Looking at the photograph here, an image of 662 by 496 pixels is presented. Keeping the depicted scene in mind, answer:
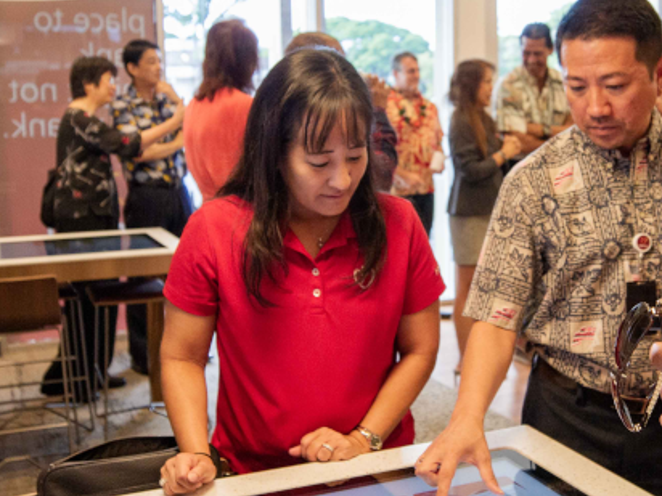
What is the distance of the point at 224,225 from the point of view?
179 centimetres

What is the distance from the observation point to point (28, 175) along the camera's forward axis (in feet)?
21.5

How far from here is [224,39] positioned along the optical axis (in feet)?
13.6

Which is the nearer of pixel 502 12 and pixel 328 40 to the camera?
pixel 328 40

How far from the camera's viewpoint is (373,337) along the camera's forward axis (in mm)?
1804

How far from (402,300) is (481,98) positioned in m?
3.74

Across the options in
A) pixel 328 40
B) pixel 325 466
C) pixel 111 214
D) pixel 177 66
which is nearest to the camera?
pixel 325 466

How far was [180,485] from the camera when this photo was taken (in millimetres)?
1482

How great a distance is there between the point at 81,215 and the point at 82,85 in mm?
678

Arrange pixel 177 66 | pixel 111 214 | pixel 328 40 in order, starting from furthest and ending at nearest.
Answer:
pixel 177 66
pixel 111 214
pixel 328 40

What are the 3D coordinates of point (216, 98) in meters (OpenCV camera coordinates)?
(-0.49, -0.65, 4.18)

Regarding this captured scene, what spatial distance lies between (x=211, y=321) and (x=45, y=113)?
5.11 meters

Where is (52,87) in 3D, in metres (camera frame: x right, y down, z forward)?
(-1.83, -1.06, 6.52)

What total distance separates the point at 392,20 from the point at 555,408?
5653mm

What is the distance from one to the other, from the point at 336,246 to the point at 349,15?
556cm

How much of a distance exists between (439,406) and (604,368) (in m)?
2.93

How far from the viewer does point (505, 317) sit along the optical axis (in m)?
1.82

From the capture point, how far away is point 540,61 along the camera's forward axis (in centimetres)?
573

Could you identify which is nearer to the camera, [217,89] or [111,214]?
[217,89]

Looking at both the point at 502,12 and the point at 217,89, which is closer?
the point at 217,89

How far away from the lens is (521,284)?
1836 millimetres

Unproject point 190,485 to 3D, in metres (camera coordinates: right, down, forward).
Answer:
(-0.21, 0.37, 1.48)

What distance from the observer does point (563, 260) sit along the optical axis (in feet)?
6.06
